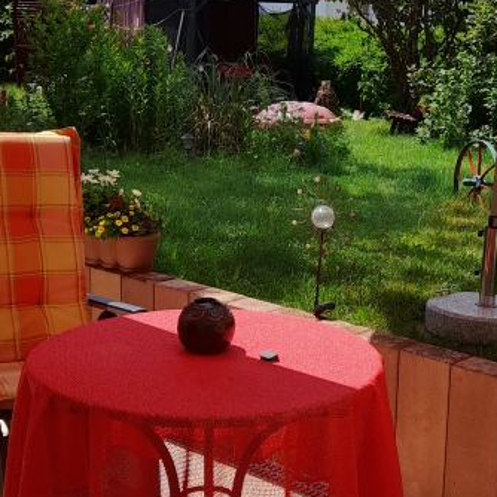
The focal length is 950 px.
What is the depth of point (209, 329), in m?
2.398
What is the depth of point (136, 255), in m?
4.207
